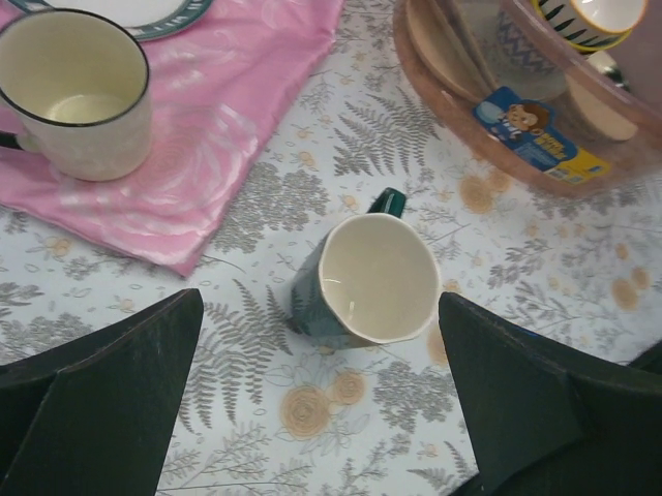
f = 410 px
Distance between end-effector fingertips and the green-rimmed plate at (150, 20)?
around 35.2 cm
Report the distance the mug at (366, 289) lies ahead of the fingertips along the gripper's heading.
around 10.3 cm
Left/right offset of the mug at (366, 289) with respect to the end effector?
right by 3.6 cm
